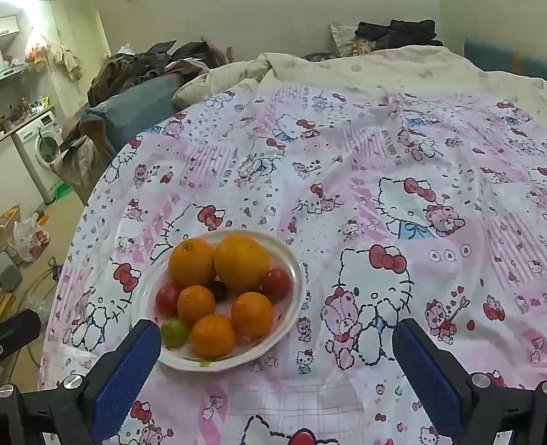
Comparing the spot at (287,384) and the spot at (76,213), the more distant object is the spot at (76,213).
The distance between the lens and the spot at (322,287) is 0.29 meters.
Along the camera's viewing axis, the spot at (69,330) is 0.27 meters out.
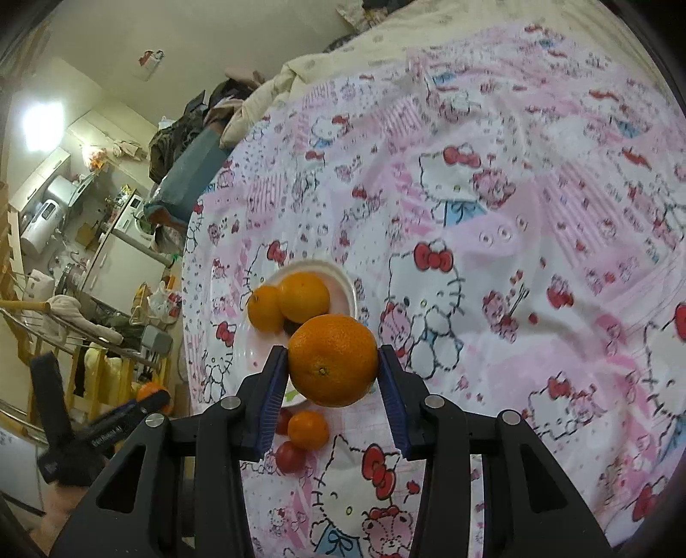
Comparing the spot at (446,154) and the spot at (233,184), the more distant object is the spot at (233,184).
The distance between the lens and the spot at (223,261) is 0.49 meters.
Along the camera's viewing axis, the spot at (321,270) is 0.34 meters out.
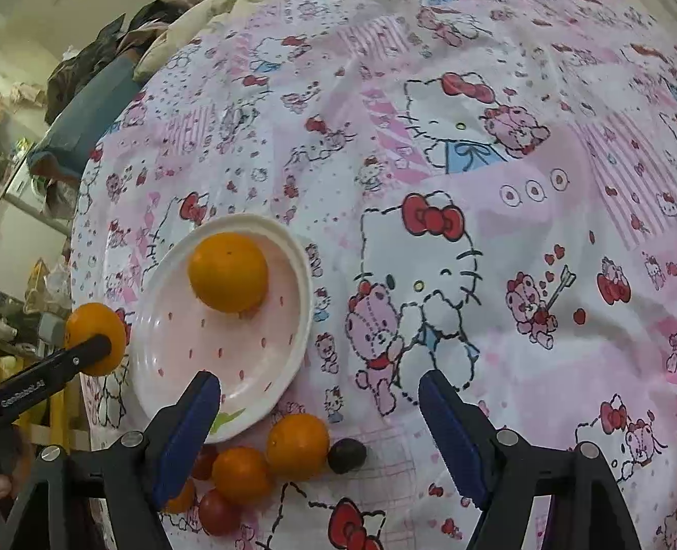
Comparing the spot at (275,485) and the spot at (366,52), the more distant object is the spot at (366,52).
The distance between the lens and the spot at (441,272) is 0.18 meters.
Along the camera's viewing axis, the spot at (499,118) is 0.21 meters out.
